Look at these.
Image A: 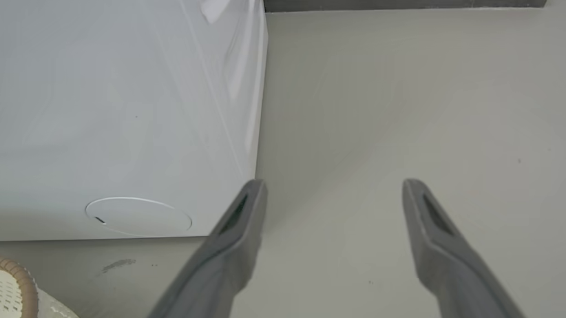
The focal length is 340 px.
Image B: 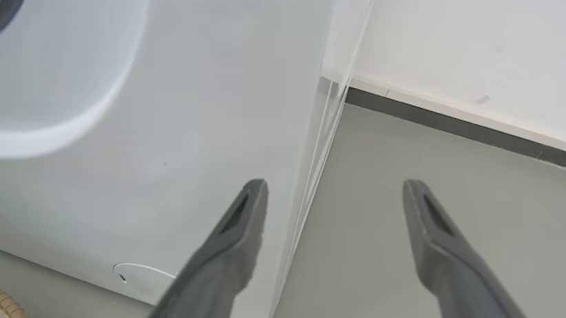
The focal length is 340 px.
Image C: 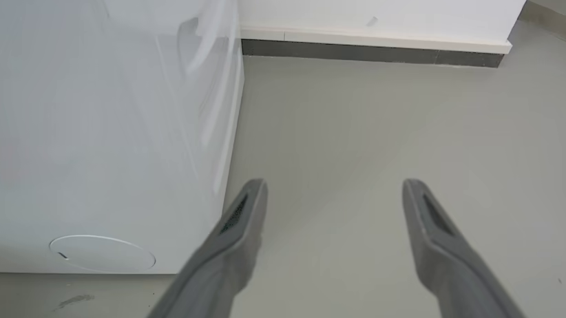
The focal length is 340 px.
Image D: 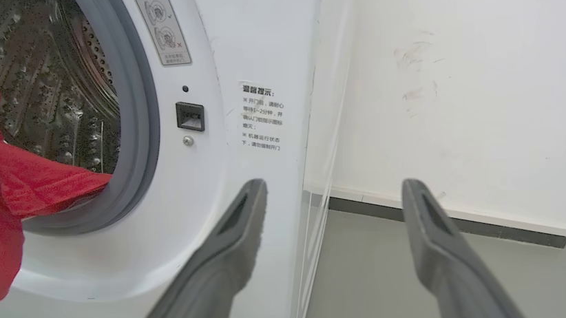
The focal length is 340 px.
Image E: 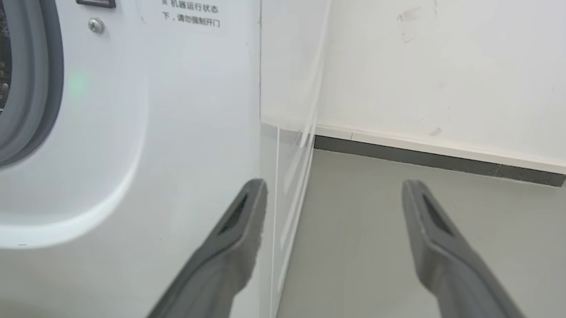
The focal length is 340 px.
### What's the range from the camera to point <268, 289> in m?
0.390

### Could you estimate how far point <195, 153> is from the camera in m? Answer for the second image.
0.209

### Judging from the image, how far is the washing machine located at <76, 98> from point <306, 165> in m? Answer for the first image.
0.353

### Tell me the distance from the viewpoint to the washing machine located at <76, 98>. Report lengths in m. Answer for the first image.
0.266

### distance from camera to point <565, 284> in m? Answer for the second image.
0.508

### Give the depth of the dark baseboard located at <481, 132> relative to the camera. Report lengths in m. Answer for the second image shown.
0.759

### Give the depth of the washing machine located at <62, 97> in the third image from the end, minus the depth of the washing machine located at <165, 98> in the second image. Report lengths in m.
0.063

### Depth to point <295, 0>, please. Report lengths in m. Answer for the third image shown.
0.793

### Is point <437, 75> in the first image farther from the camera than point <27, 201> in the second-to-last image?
yes

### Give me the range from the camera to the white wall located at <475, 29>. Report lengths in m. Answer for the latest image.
0.677

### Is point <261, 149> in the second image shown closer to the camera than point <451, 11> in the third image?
yes

